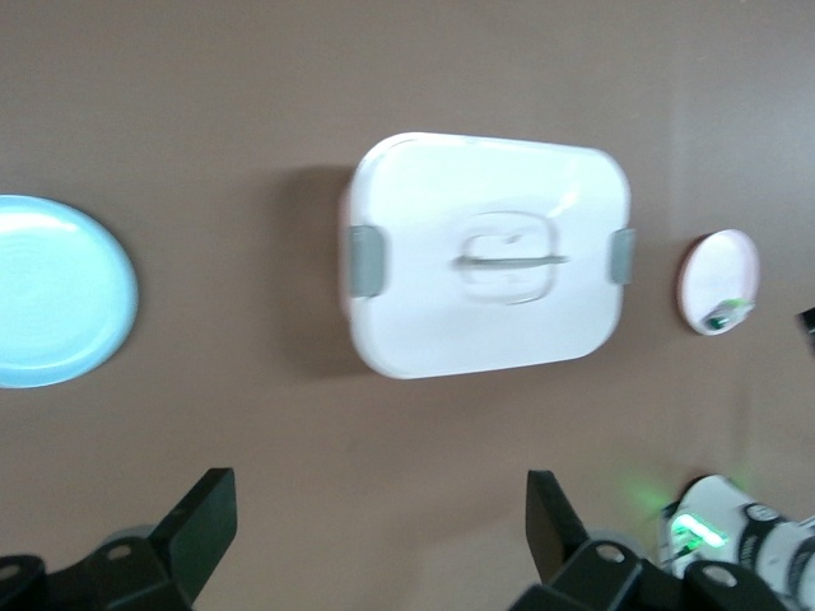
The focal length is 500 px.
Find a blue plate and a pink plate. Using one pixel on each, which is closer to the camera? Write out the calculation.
Blue plate: at (50, 306), depth ≈ 48.6 cm
Pink plate: at (717, 281), depth ≈ 85.3 cm
Compare the depths: 48.6 < 85.3
Closer to the camera: blue plate
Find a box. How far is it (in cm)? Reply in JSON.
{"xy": [483, 255], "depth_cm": 49.8}
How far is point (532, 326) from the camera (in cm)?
53.8
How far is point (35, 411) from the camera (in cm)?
50.0
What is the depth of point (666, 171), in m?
0.785
